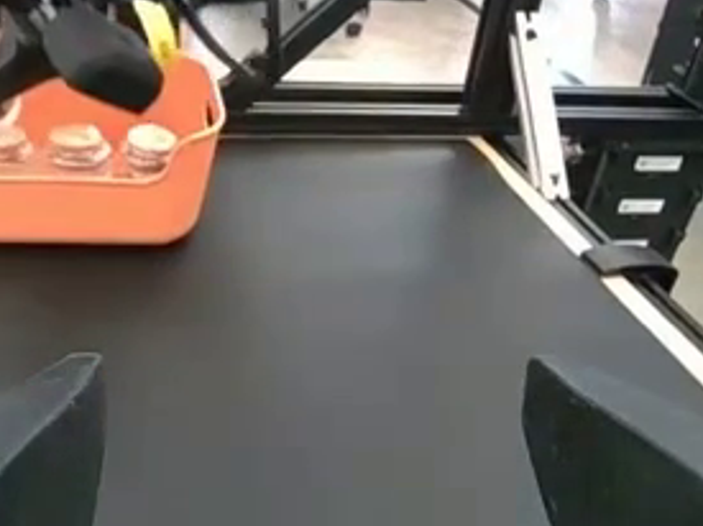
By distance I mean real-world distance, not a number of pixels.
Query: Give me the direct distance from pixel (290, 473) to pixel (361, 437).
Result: 4.2 centimetres
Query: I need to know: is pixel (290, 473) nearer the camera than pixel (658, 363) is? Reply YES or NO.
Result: YES
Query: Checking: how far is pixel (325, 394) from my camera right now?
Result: 40.5 centimetres
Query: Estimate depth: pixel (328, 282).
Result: 48.8 centimetres
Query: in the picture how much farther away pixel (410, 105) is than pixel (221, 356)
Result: 28.8 centimetres
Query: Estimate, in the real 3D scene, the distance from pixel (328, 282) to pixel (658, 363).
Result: 18.4 centimetres
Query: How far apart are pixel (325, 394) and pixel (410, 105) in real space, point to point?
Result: 36.2 centimetres
